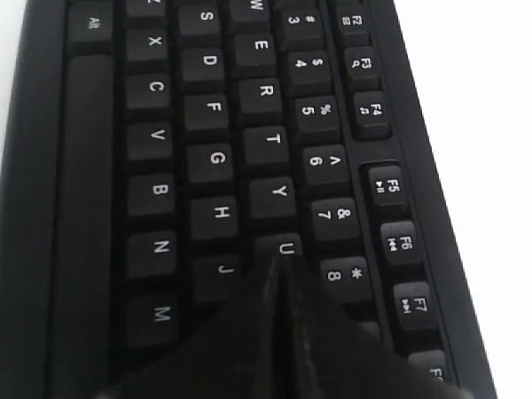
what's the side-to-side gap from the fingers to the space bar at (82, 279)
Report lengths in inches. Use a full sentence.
For the fingers to line up with the space bar at (82, 279), the hand should shift 2.3in to the left.

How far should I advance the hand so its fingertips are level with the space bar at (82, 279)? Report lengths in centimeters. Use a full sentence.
Along the tool axis, the space bar at (82, 279) sits beyond the tool tip by 1.0cm.

